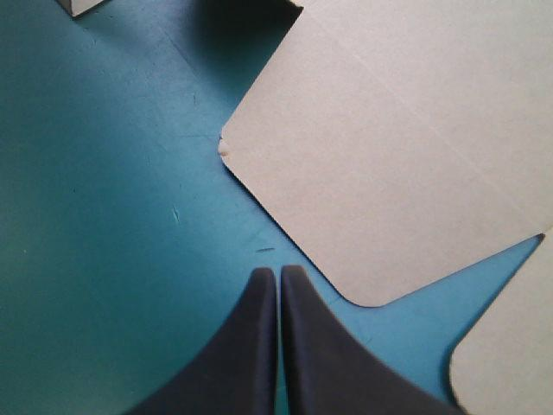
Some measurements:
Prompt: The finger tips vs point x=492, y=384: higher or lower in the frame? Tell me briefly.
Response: The finger tips are higher in the frame.

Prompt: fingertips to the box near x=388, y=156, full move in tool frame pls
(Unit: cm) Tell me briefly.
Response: 6.3 centimetres right, 0.4 centimetres up and 12.5 centimetres forward, relative to the hand.

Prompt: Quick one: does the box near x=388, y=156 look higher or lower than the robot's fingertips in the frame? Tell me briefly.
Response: The box near x=388, y=156 is higher in the frame.

